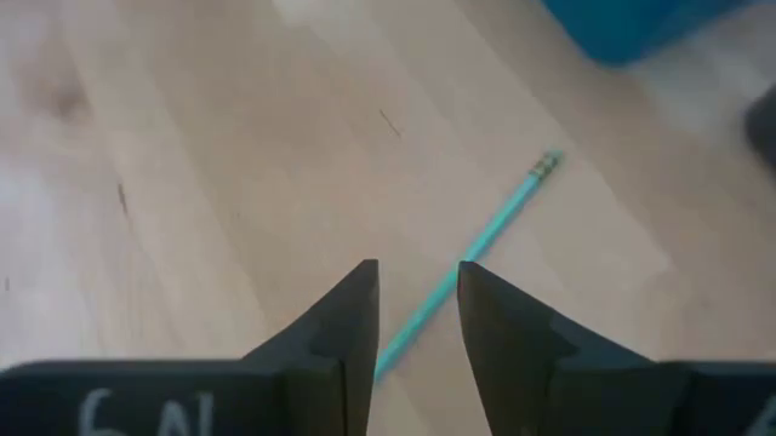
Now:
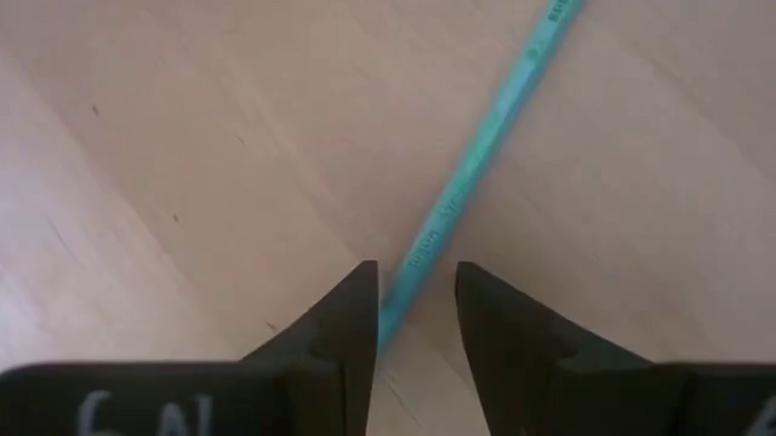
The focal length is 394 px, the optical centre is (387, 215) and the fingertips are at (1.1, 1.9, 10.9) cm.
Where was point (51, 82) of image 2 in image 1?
[218, 194]
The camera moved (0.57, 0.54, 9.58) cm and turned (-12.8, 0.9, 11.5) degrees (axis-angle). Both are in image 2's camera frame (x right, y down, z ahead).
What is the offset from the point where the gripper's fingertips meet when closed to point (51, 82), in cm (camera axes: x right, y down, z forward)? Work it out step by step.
Match in image 1: (218, 194)
Lens distortion: small
With the camera's turn undone = (218, 194) rotated by (12.8, -0.9, -11.5) degrees = (196, 140)
Disparity in x = 196 - 51 = 145 px
Pixels from centre = 196 - 387 = -191 px
Depth = (focal length × move right - pixels from centre × move ahead) / disparity = (394 × 0.57 - (-191) × 9.58) / 145 = (224.58 - (-1829.78)) / 145 = 2054.36 / 145 = 14.2 cm
Right of the camera ≈ -12.3 cm
Down from the camera ≈ -4.8 cm
Offset = (right, down, depth) - fingertips = (-12.3, -4.8, 14.2) - (1.1, 1.9, 10.9) = (-13.4, -6.7, 3.3) cm
If I closed now, would that point be between the fingertips? no
